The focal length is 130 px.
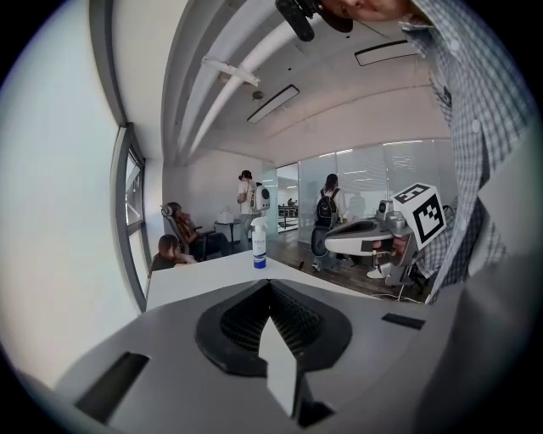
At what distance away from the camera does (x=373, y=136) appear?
1.975 meters

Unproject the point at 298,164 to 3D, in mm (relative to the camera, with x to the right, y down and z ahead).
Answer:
(853, -1552, 3597)

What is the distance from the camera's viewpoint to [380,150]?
196.6 centimetres

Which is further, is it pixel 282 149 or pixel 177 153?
pixel 282 149

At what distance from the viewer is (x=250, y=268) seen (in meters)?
0.593

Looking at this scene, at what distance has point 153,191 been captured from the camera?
1371 millimetres

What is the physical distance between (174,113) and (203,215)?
2.219m

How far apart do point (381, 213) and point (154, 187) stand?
2.169 m

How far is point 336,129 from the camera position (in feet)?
8.335

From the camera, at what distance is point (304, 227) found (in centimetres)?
361.0

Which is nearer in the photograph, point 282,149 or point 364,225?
point 364,225

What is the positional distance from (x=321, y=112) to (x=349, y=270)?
3757 mm

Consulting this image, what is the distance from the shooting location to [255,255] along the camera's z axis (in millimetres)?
559

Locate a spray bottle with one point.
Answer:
(258, 246)

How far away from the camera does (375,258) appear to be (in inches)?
6.97

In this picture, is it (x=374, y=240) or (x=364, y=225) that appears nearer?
(x=374, y=240)

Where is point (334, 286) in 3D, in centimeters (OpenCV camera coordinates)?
(24.7, 26.4, 42.0)

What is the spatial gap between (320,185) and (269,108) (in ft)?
7.039
